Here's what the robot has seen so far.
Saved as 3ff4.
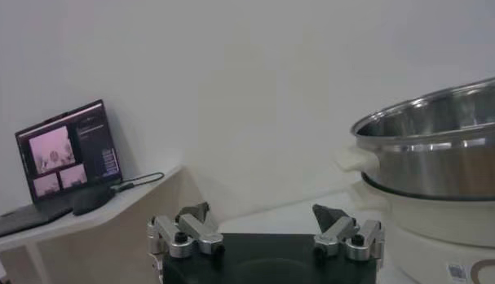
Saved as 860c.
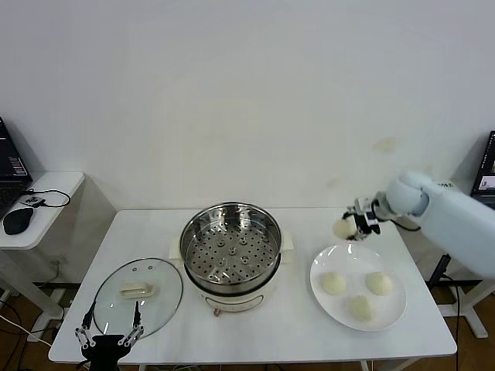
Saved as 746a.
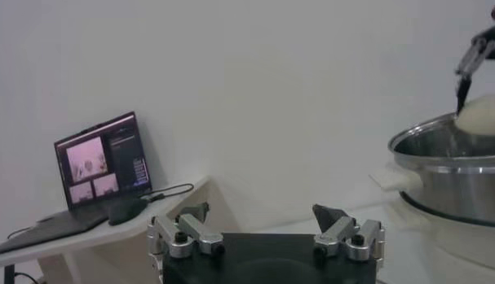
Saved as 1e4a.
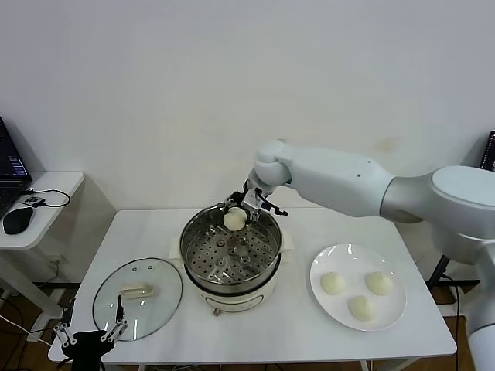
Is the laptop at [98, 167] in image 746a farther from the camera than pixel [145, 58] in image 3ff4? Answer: yes
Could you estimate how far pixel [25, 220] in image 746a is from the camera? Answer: 1107 mm
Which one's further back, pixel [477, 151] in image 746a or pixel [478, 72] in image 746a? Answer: pixel [478, 72] in image 746a
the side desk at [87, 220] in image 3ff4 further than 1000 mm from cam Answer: no
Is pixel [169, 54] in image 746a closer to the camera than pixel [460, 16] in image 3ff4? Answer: no
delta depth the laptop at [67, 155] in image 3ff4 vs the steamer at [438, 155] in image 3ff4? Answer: 599 mm
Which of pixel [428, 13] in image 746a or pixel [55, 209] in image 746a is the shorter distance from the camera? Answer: pixel [428, 13] in image 746a
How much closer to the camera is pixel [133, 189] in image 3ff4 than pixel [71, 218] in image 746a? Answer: 143 mm
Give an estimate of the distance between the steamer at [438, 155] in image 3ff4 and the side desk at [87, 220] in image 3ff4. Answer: 579 mm
